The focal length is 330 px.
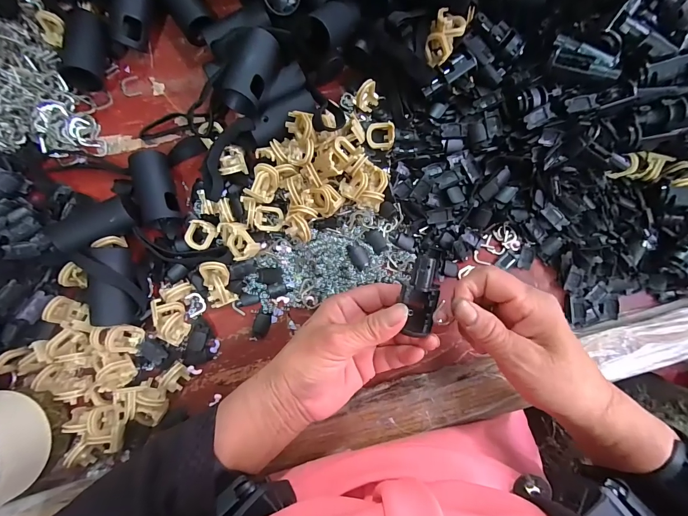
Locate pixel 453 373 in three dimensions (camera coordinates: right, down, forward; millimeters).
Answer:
(96, 100, 291)

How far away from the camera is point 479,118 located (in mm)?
299

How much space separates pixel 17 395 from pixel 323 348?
0.750 feet

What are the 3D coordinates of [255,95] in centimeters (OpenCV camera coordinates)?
(-7.0, -12.8, 26.4)

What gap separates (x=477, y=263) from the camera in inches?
12.20

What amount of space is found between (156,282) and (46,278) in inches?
3.17

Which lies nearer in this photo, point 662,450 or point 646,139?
point 662,450

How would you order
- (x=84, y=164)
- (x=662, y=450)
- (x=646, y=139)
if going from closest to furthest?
(x=662, y=450) → (x=646, y=139) → (x=84, y=164)

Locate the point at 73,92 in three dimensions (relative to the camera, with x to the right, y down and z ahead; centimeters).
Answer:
(-24.6, -15.0, 30.3)

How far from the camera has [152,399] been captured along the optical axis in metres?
0.27

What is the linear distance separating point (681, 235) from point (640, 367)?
0.414 feet

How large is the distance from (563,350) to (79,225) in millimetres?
372

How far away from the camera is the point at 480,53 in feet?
0.95

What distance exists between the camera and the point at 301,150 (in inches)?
11.27

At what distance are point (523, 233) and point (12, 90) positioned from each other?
46.8cm

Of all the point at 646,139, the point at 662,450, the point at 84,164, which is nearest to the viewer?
the point at 662,450

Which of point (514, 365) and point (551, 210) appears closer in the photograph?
point (514, 365)

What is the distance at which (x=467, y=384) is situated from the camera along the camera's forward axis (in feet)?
0.93

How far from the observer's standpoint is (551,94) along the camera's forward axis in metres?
0.28

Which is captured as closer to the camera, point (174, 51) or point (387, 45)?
point (387, 45)

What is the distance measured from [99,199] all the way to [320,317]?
0.22m

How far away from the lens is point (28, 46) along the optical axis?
29.2 centimetres

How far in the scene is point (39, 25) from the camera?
11.57 inches
